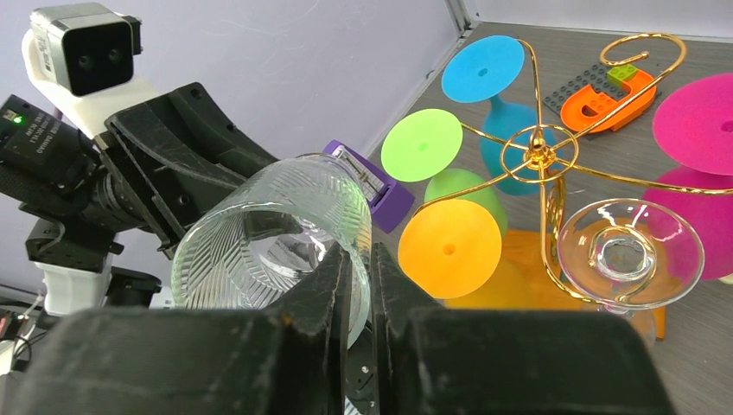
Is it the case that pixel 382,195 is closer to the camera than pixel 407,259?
no

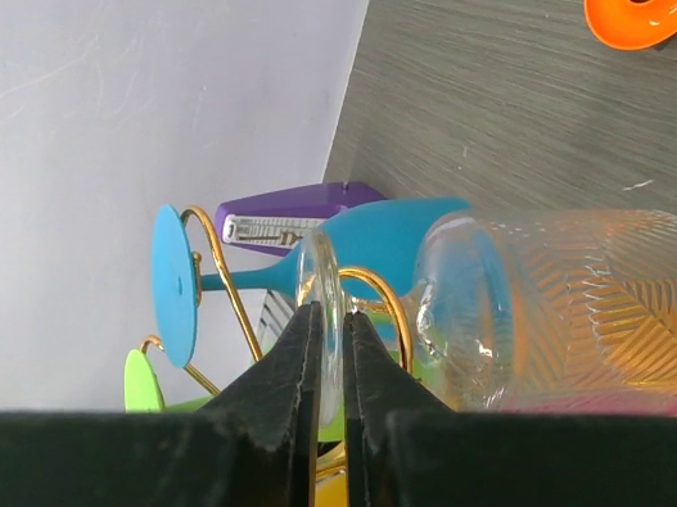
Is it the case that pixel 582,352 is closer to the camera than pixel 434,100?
yes

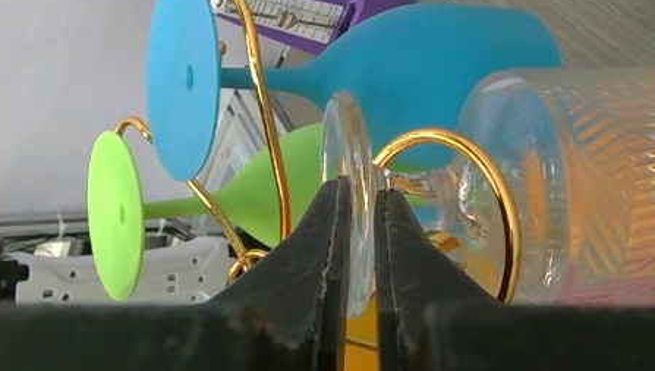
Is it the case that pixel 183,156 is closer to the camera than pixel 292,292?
no

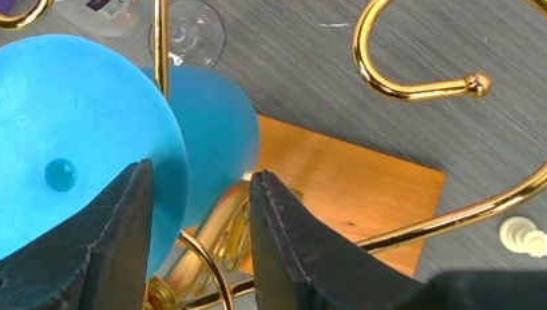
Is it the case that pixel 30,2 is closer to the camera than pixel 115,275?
no

